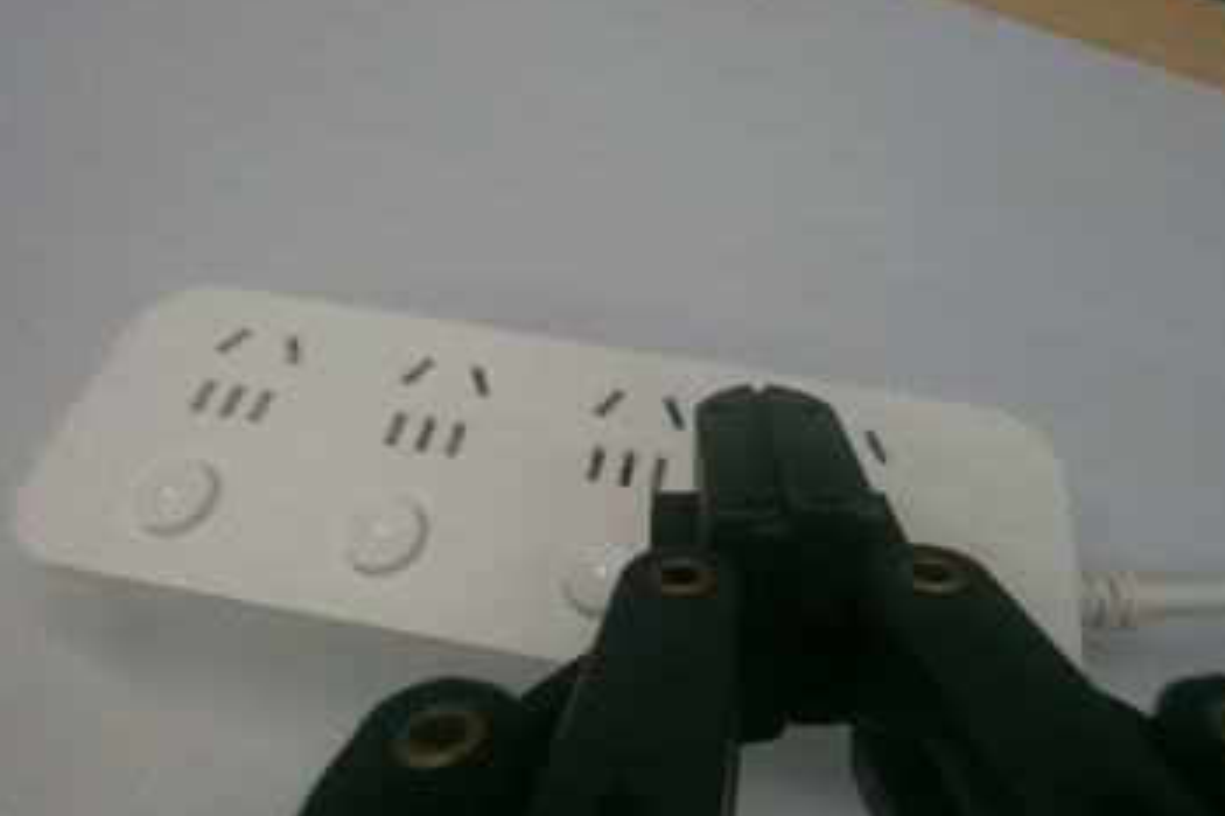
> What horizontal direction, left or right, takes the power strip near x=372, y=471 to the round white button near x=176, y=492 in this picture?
Left
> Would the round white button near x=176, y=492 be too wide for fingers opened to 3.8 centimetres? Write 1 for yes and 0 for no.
0
